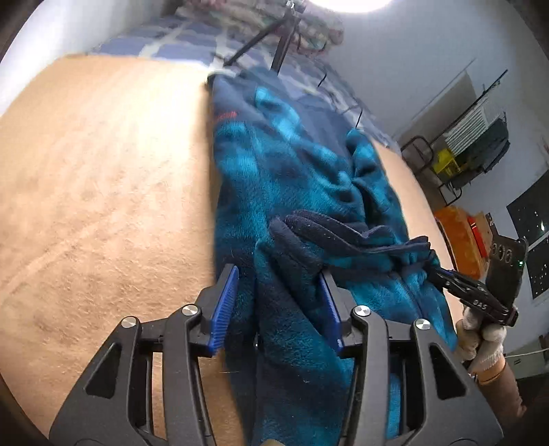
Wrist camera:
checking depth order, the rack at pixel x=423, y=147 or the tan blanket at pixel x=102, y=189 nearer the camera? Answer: The tan blanket.
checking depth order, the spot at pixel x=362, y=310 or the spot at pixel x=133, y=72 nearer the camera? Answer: The spot at pixel x=362, y=310.
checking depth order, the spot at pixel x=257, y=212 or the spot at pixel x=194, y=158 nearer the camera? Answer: The spot at pixel x=257, y=212.
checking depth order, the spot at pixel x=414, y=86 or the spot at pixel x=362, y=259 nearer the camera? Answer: The spot at pixel x=362, y=259.
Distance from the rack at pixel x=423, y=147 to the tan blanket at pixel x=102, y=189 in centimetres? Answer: 231.0 cm.
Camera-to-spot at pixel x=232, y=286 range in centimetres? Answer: 9.7 cm.
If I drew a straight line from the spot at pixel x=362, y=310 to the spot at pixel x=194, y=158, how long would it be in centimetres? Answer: 16.9 cm.
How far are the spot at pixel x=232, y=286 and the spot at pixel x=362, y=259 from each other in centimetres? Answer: 8.5 cm.
